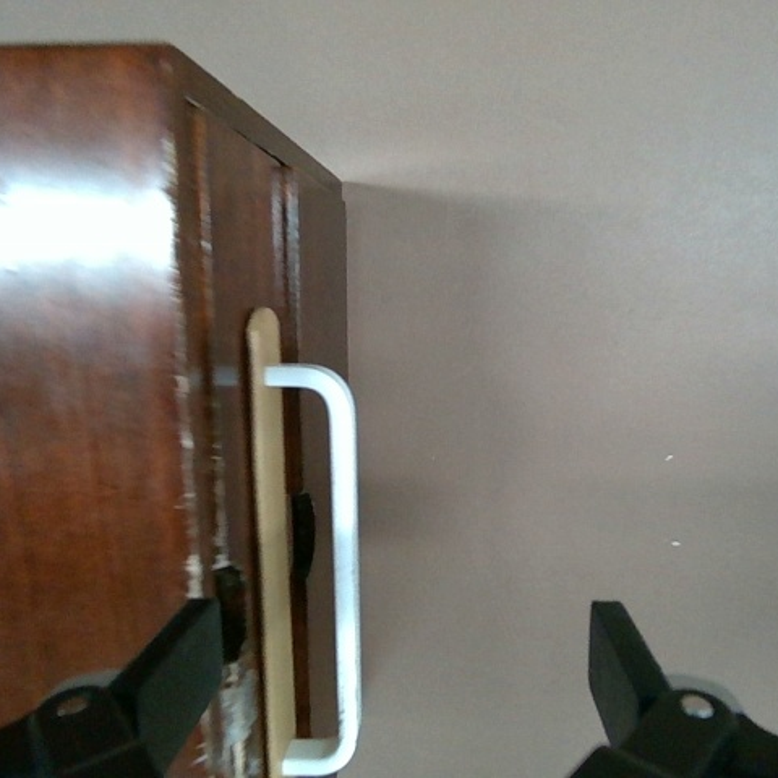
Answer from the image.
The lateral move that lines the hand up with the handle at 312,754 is 4.3 centimetres left.
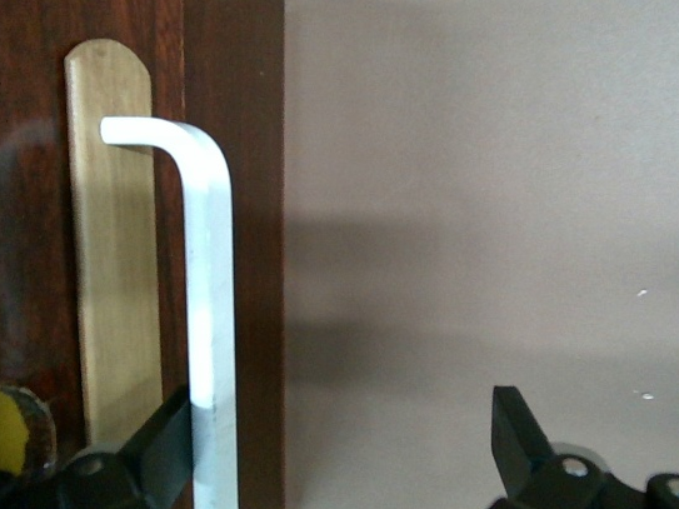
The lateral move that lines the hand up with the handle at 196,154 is 3.9 centimetres left.
